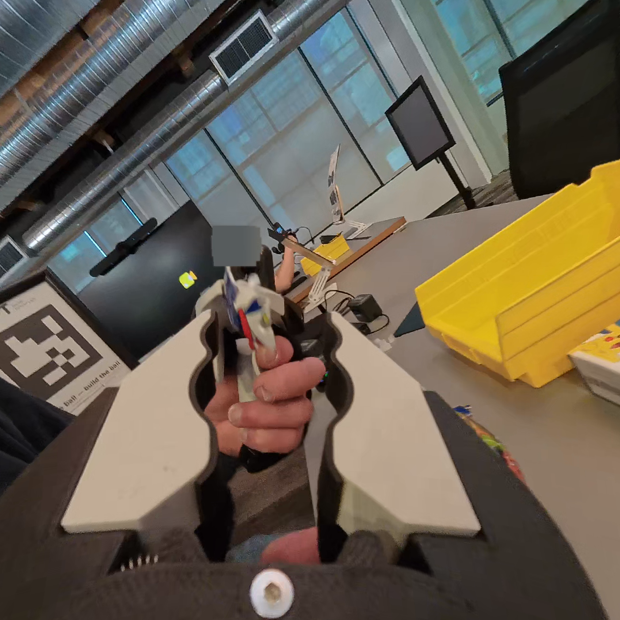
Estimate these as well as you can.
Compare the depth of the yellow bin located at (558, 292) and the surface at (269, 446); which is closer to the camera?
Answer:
The surface at (269, 446).
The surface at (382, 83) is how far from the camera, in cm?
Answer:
About 510.5cm.
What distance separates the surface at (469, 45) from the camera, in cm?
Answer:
About 491.0cm.
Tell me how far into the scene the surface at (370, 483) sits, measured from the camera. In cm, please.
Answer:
About 6.7cm.
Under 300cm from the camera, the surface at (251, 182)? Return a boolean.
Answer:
False
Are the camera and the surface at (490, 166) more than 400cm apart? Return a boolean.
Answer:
True
